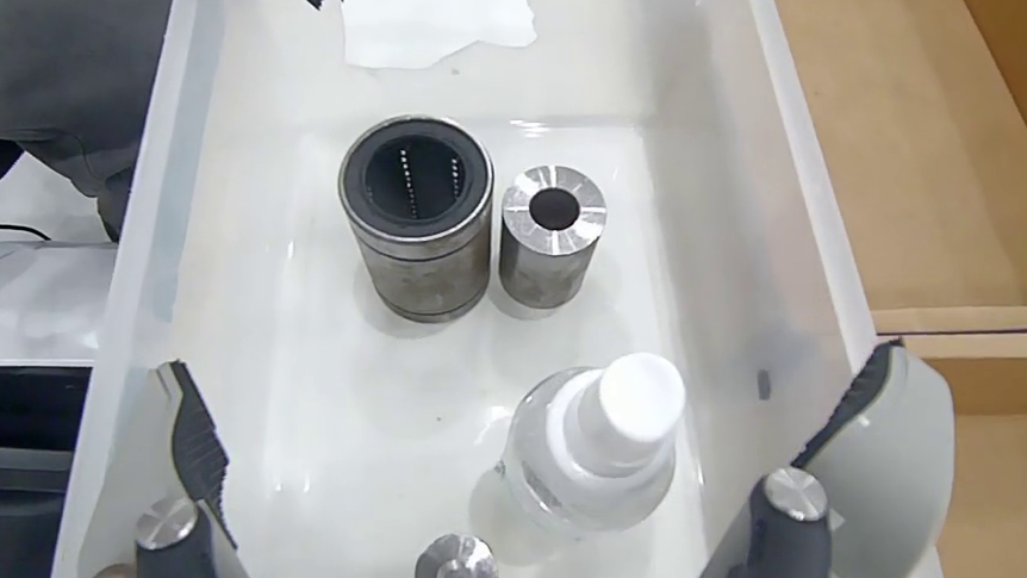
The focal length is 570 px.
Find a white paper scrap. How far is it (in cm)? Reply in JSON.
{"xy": [436, 6], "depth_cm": 22.3}
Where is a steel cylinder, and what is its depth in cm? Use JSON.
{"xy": [551, 236], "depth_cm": 20.4}
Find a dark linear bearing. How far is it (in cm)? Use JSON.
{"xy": [416, 231], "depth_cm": 18.2}
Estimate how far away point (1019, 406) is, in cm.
22.5
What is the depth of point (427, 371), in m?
0.239
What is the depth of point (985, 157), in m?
0.283
